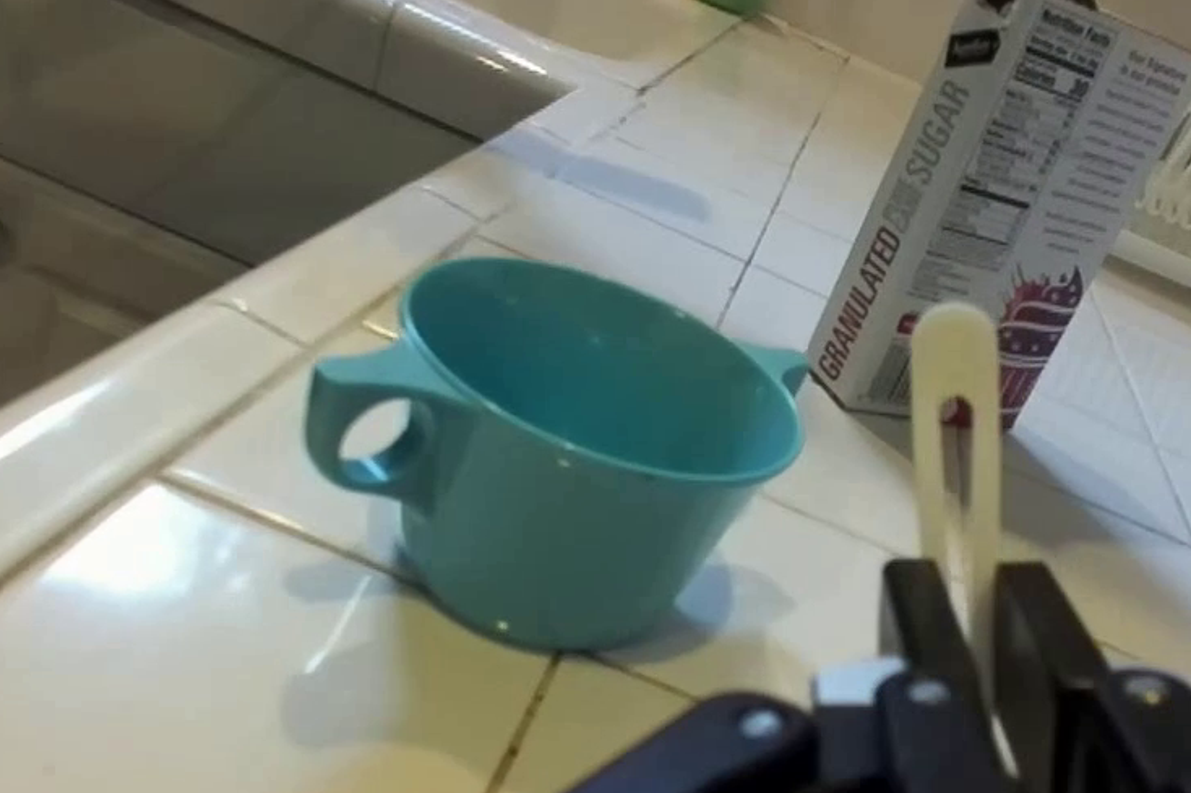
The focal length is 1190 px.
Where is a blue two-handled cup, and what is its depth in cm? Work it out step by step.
Pixel: (557, 532)
Edges: (314, 367), (728, 526)
Size in pixels = sqrt((728 - 314)^2 + (526 - 367)^2) = 443 px
Real size ≈ 9.2 cm
Depth = focal length * real size / size in pixels = 1190 * 9.2 / 443 = 24.7 cm
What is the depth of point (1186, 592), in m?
0.462
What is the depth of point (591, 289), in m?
0.311
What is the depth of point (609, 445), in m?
0.326
